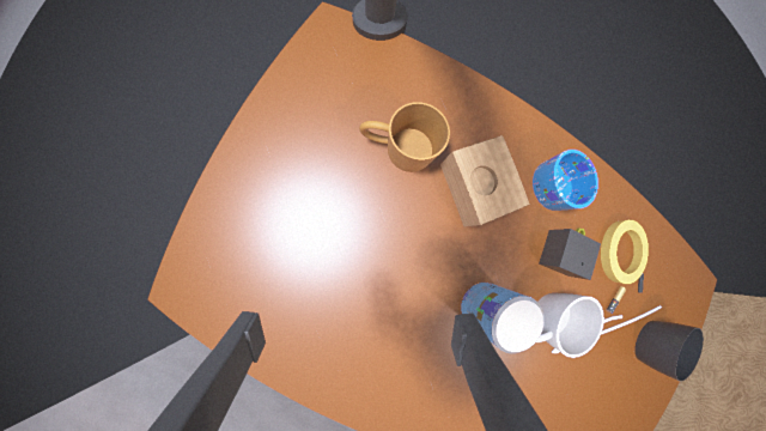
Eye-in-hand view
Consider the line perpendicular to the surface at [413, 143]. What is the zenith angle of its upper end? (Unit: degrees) around 0 degrees
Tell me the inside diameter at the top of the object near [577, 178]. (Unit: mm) around 74 millimetres
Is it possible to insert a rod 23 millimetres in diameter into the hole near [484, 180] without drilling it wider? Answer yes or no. yes
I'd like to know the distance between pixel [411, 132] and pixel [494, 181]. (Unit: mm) around 137 millimetres
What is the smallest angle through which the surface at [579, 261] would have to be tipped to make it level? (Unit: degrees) around 0 degrees
